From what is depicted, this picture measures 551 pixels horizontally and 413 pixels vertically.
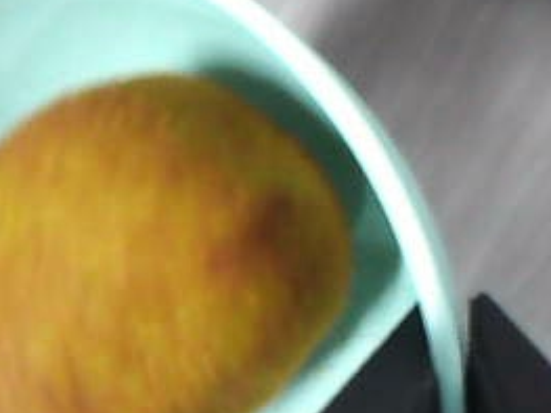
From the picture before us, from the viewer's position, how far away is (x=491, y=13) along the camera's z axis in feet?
0.715

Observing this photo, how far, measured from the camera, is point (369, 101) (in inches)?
9.05

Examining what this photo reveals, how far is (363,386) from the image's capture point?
9.9 cm

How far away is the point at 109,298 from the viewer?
0.392 ft

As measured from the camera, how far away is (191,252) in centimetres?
12.0

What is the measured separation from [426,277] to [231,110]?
4.4cm

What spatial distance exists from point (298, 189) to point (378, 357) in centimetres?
3.0

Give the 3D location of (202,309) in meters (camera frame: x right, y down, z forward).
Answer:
(-0.009, 0.012, 0.120)

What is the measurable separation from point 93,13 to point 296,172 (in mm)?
39

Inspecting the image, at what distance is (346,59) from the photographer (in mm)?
233

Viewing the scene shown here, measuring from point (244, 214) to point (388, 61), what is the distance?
116 mm

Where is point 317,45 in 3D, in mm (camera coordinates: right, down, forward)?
(10, -40, 236)

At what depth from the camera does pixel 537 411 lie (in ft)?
0.295

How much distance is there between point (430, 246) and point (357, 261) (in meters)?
0.049

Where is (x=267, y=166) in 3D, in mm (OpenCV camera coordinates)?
(-1, -5, 126)

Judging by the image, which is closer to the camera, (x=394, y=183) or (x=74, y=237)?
(x=394, y=183)

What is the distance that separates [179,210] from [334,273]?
0.023 meters

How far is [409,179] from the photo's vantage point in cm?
10.5

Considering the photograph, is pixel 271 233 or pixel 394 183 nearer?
pixel 394 183

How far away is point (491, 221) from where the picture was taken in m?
0.216

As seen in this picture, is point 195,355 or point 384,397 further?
point 195,355
